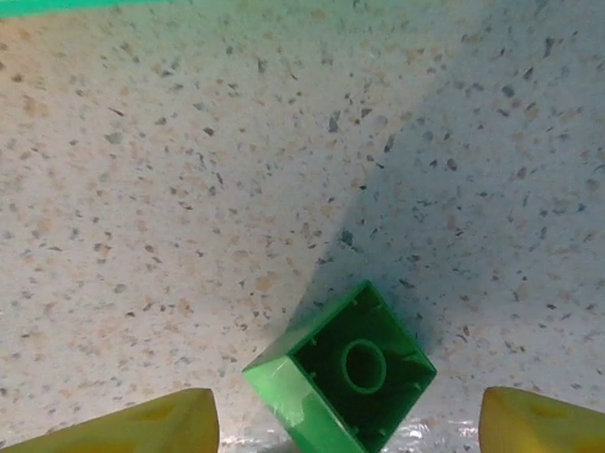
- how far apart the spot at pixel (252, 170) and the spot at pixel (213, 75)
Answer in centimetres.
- 2.9 centimetres
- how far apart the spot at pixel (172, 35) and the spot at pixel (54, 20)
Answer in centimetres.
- 3.4 centimetres
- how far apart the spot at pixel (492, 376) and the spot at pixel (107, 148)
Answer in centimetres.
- 12.7 centimetres
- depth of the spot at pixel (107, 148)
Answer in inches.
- 5.6 inches
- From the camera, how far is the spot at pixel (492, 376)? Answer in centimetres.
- 13.3 centimetres
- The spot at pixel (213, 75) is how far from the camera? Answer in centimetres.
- 13.7 centimetres
